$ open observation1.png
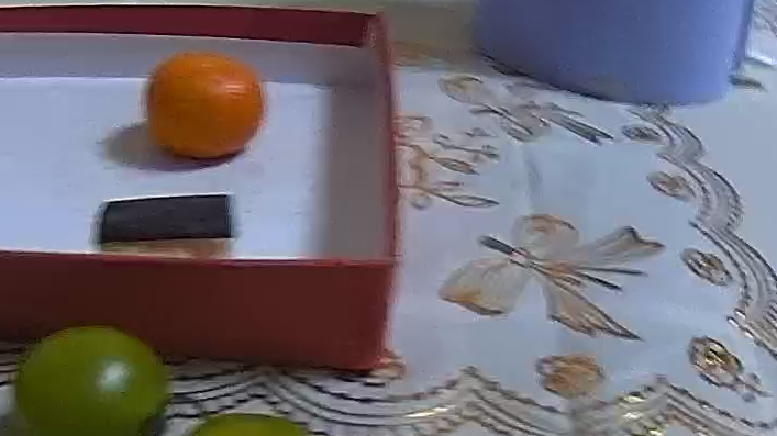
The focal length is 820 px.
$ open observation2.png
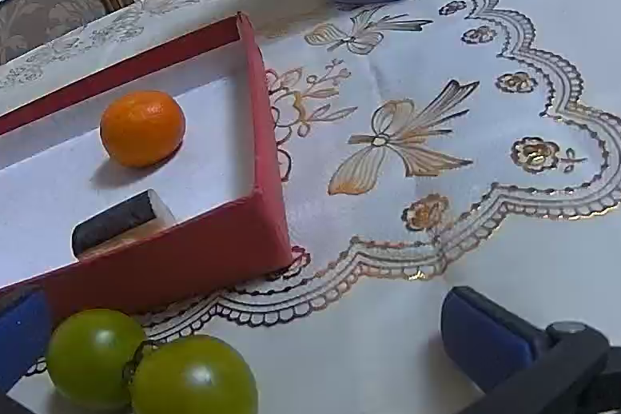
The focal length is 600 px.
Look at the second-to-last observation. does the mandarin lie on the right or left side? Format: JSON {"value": "left"}
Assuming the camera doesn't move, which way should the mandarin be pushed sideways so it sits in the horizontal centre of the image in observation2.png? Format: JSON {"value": "right"}
